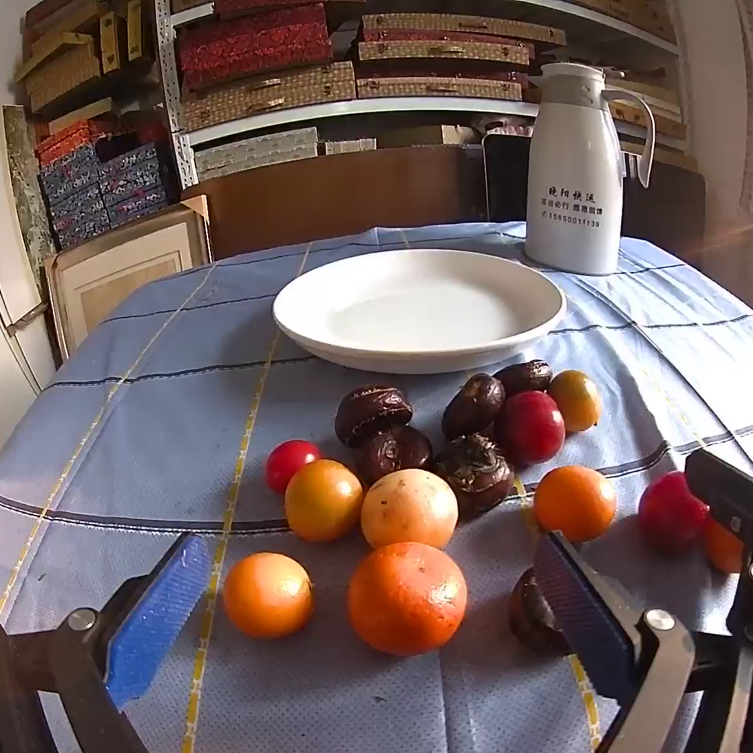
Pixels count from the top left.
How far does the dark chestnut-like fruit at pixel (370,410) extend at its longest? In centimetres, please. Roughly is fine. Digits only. 4
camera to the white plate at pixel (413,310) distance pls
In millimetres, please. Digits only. 367
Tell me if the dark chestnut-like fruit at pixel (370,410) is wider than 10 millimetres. Yep
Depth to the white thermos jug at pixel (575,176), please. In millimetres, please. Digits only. 374
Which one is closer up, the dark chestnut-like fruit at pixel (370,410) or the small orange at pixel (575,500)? small orange
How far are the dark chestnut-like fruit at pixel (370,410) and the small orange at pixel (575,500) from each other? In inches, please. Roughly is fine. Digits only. 5
